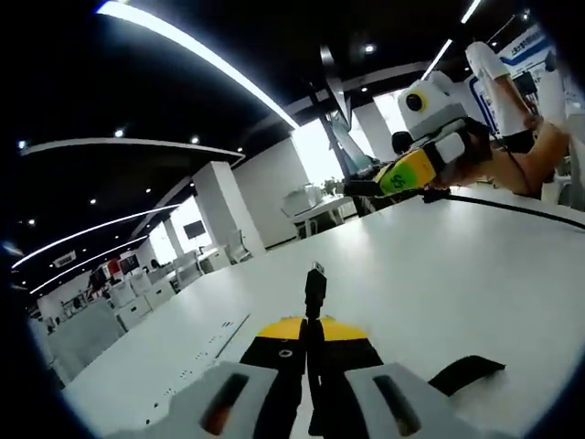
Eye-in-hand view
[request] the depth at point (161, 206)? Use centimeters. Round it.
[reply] About 473 centimeters from the camera.
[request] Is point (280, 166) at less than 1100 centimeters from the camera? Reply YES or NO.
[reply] YES
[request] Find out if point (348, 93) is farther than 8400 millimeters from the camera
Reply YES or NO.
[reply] NO
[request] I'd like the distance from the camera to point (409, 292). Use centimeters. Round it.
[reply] Point (409, 292) sits about 19 centimeters away.
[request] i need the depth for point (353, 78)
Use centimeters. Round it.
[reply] It's 290 centimeters away.
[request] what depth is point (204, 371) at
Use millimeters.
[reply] The depth is 169 millimeters.
